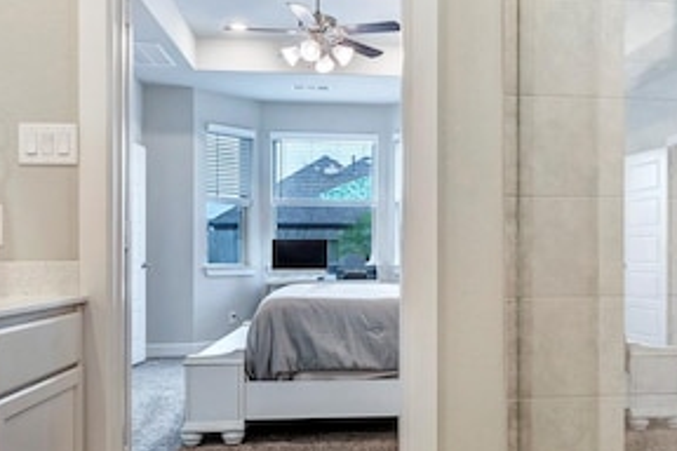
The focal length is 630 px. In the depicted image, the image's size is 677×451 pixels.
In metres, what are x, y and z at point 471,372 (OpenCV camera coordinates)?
(0.44, 0.48, 2.00)

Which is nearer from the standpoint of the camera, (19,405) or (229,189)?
(19,405)

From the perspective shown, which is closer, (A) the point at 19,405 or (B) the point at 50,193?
(A) the point at 19,405

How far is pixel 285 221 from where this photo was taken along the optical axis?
6764 millimetres

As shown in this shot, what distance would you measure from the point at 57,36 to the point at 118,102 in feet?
0.82

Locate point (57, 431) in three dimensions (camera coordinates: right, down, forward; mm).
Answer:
(-744, 560, 1828)

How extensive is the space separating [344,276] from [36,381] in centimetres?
488

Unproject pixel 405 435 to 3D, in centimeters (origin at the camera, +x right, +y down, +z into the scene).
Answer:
(23, 68, 200)

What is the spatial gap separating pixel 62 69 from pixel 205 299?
437 cm

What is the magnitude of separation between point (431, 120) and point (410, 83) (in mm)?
143

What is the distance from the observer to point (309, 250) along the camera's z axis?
21.3 feet

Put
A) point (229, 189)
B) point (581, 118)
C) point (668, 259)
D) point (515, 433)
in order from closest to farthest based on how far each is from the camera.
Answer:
point (668, 259) → point (581, 118) → point (515, 433) → point (229, 189)

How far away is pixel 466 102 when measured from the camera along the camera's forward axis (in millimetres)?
2010

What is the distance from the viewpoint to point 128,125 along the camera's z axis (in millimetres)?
2164

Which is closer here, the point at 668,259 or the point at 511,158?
the point at 668,259

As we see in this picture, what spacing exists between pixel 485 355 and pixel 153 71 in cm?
447

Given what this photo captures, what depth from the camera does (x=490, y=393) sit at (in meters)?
1.99

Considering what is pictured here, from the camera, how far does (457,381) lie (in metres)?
2.00

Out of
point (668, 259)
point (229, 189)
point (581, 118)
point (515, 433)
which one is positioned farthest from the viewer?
point (229, 189)

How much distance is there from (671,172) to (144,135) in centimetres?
551

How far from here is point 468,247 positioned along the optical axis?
2009mm

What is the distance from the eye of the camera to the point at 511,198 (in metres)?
2.00

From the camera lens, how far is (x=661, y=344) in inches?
44.6
